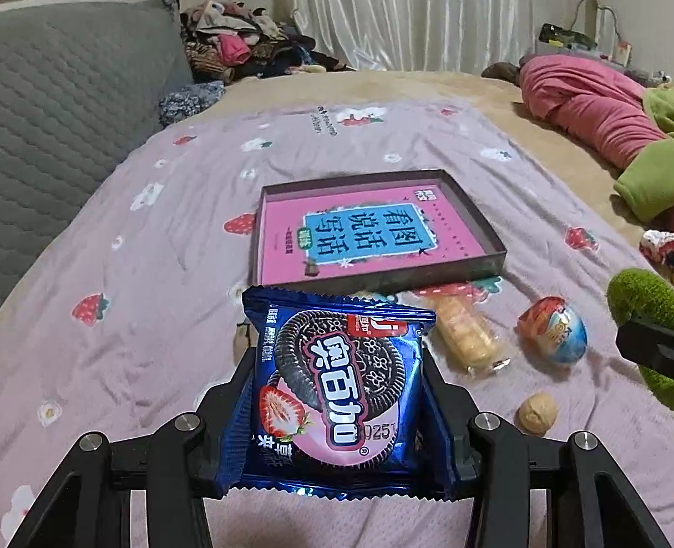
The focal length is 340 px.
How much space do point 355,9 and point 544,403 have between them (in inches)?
105.46

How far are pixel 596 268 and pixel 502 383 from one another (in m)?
0.247

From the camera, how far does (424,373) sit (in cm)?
10.2

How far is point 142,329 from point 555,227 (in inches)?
23.13

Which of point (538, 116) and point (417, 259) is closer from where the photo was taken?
point (417, 259)

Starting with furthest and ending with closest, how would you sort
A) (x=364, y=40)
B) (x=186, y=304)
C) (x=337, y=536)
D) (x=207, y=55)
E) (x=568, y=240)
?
(x=364, y=40)
(x=207, y=55)
(x=568, y=240)
(x=186, y=304)
(x=337, y=536)

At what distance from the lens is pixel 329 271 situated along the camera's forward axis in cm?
41.7

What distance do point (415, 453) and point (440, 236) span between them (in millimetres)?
403

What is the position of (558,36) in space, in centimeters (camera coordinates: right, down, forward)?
(198.0, -211.2, 202.8)

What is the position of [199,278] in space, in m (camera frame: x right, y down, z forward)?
(-0.174, 0.007, 0.412)

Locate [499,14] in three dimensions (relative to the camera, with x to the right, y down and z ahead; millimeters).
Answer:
(1406, -2240, 2084)

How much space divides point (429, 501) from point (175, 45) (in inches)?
71.95

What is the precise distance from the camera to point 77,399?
0.271 meters

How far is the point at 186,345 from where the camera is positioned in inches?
13.05

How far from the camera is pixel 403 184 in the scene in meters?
0.554

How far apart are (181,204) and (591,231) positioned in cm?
69.9

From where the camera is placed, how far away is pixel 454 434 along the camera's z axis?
2.96 inches

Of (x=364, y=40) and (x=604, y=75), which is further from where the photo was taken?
(x=364, y=40)

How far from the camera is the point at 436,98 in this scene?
104.0 cm

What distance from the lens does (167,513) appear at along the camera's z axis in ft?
0.154

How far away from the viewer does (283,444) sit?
8.4 centimetres

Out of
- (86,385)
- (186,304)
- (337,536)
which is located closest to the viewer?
(337,536)
